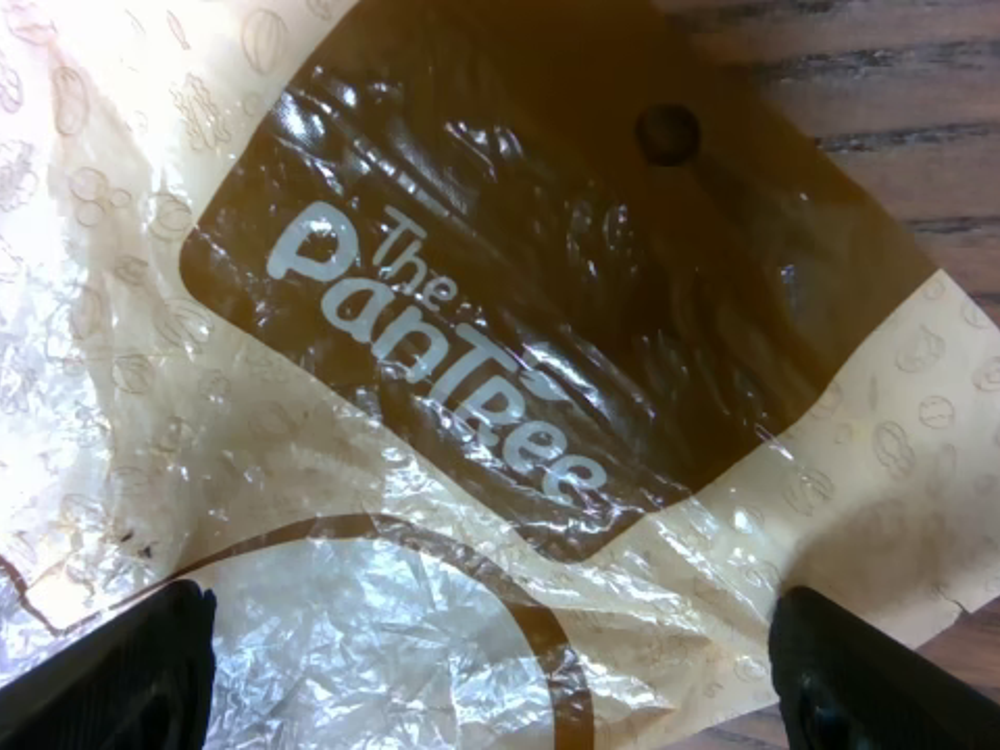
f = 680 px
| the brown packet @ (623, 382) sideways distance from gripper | right 0.6 in |
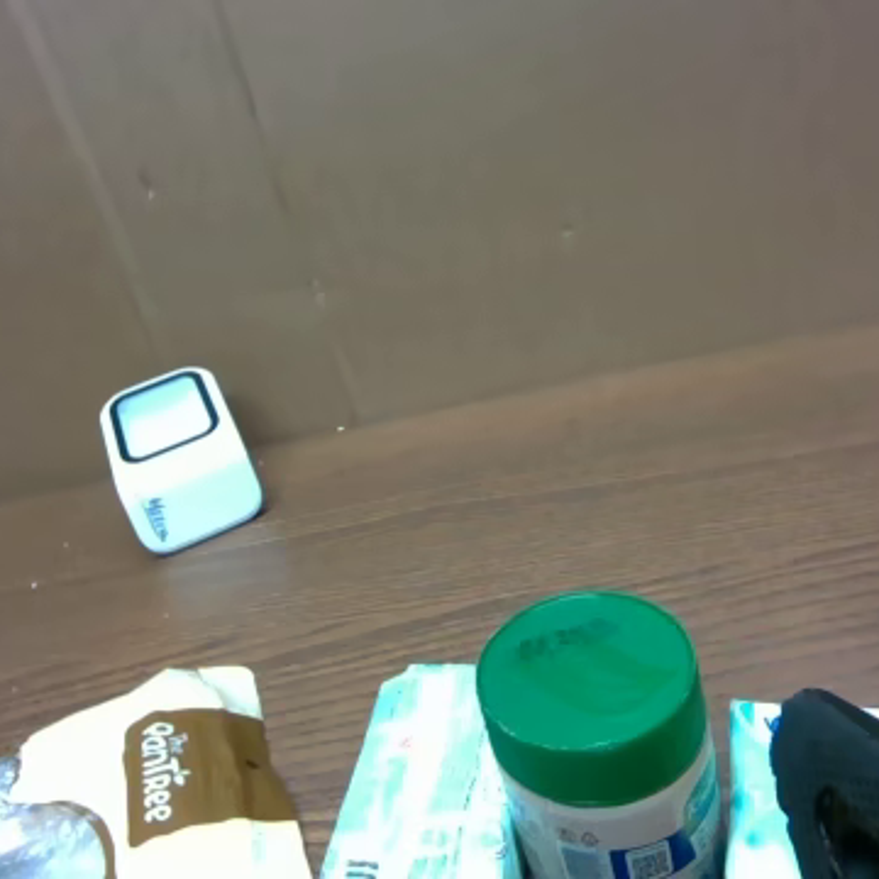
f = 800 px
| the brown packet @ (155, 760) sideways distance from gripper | left 4.0 in |
